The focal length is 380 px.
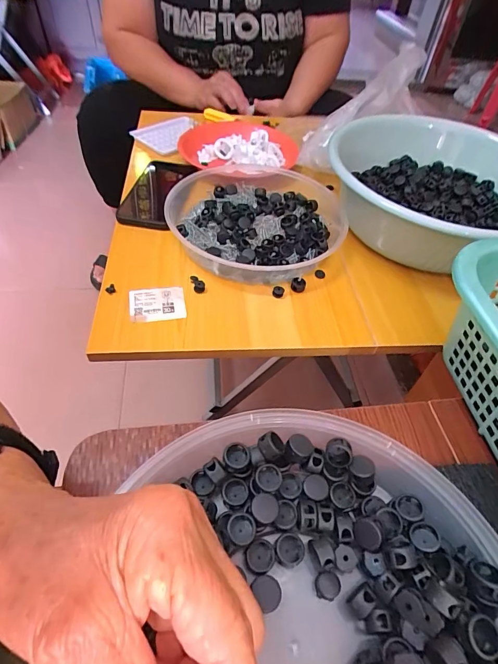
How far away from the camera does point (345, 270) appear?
475 mm

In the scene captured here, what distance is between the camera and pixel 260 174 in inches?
22.37

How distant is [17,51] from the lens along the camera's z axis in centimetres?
163.0

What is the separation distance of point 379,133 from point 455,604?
574mm

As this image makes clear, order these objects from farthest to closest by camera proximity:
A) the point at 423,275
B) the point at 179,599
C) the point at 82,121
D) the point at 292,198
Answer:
the point at 82,121 > the point at 292,198 > the point at 423,275 > the point at 179,599

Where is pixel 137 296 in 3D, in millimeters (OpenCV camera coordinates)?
(-124, -39, 417)

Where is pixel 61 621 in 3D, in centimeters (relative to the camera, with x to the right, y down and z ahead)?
(-5.6, 8.6, 11.2)

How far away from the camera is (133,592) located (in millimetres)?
116

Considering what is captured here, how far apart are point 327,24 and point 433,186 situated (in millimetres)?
591

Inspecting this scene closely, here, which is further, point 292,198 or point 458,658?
point 292,198

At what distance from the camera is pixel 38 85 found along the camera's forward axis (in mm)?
1835

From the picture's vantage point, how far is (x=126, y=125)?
66.5cm

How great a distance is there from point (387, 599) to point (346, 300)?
32.7 cm

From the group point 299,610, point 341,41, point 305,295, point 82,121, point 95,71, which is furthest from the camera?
point 95,71

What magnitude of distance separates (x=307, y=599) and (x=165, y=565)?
14.0 cm

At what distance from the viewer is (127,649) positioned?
117mm

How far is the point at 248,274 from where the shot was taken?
1.427 feet

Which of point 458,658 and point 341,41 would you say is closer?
point 458,658

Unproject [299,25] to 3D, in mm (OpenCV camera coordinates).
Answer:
(116, -699, 858)

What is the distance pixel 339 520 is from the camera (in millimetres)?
224

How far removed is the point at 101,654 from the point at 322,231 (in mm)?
469

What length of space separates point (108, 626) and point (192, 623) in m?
0.025

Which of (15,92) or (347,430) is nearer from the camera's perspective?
(347,430)
